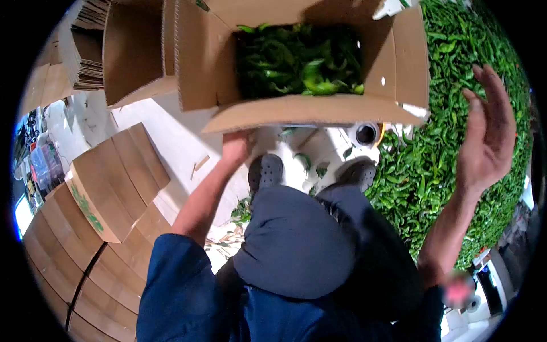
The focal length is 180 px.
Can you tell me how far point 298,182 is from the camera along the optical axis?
2.073ft

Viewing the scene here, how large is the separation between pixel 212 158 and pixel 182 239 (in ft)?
1.286

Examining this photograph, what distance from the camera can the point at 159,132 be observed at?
1.850 feet

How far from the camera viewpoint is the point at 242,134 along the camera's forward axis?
46.9 centimetres

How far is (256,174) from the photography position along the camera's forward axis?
0.577 metres

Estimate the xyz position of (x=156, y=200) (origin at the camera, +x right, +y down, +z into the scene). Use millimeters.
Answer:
(-601, 139, 704)

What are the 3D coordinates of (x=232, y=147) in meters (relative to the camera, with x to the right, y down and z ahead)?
(-0.125, -0.069, 0.459)

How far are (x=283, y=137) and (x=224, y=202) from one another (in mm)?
367

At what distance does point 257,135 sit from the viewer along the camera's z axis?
556 millimetres

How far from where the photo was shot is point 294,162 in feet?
1.943

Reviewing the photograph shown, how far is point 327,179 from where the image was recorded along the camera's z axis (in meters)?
0.612

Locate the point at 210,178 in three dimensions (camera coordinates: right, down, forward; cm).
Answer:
(-16.5, 1.4, 40.4)

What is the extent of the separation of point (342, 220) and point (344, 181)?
0.600 ft

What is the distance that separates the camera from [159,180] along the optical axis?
0.583 meters

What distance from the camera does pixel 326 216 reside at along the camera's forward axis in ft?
0.775
